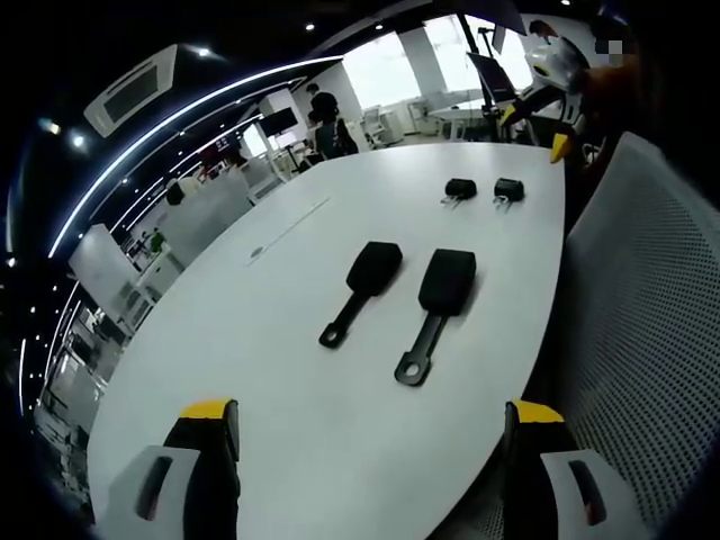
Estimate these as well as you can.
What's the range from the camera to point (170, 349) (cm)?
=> around 40.9 centimetres
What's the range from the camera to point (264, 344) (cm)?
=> around 30.8 centimetres
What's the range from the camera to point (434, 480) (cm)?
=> around 13.4 centimetres
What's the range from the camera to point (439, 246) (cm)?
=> around 32.0 centimetres
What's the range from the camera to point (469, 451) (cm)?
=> around 14.1 centimetres
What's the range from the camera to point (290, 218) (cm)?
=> around 61.4 centimetres
